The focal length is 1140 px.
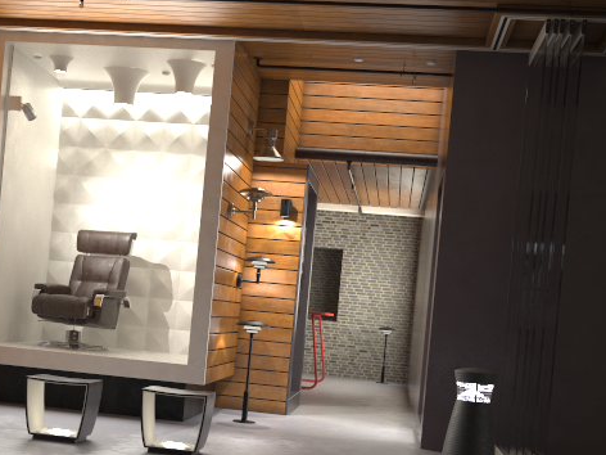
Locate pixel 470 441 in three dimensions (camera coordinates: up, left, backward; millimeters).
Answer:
(-1347, -1047, -7243)

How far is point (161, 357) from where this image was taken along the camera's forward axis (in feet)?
30.9

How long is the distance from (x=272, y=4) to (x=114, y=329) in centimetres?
383

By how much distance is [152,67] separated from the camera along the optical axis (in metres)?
9.74

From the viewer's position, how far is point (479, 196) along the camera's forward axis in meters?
8.84

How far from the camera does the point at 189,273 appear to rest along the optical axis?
10.5 m

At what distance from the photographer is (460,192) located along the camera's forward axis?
8.86 m

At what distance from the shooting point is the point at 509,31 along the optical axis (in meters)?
8.15

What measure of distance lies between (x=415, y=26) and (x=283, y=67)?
1.63 m

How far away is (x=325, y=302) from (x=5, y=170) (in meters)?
10.5

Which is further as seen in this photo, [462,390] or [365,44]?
[365,44]

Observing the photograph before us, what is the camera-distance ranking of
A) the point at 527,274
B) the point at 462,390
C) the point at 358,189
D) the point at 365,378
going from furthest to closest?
the point at 365,378 > the point at 358,189 > the point at 527,274 > the point at 462,390

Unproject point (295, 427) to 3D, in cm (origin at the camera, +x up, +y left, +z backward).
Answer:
(-165, 6, -939)

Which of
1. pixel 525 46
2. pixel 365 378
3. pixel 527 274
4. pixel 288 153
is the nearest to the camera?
pixel 527 274

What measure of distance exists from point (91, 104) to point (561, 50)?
180 inches

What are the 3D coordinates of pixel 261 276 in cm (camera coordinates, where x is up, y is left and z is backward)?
(-46, 39, -1051)

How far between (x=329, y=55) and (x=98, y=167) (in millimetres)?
2558

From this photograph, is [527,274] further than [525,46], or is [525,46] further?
[525,46]

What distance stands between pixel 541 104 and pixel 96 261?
4.31 metres

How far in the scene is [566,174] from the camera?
777 centimetres

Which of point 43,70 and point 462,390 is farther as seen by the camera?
point 43,70

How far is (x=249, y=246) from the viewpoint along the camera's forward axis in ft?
34.6

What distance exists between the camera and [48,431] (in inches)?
280
